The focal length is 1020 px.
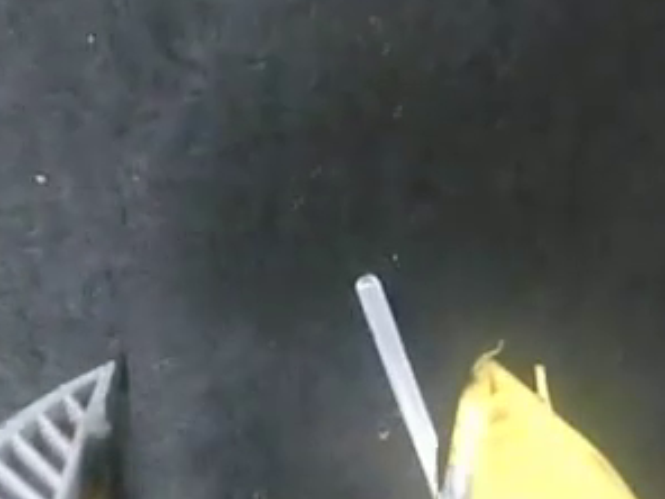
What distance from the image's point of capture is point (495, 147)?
140 millimetres

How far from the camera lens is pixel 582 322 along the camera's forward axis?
146mm

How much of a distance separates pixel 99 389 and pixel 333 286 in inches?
1.54

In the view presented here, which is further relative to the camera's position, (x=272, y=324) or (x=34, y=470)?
(x=272, y=324)

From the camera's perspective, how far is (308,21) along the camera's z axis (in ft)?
0.443

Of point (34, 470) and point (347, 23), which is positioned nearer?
point (34, 470)

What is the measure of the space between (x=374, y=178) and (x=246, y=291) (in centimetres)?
2.4

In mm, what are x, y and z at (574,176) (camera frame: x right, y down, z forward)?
(32, -10, 141)

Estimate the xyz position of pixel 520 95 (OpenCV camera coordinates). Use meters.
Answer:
(0.025, -0.020, 0.138)

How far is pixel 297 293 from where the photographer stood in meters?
0.144

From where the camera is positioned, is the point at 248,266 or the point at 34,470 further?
the point at 248,266

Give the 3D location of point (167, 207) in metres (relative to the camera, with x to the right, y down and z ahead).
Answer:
(-0.023, -0.006, 0.141)

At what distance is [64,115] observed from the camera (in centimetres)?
13.7

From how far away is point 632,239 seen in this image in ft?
0.471

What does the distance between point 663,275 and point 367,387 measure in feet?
0.142

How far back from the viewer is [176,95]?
0.137 m

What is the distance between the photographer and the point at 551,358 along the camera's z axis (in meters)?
0.147

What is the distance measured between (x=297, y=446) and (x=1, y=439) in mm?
52

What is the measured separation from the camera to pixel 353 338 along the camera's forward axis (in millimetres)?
146
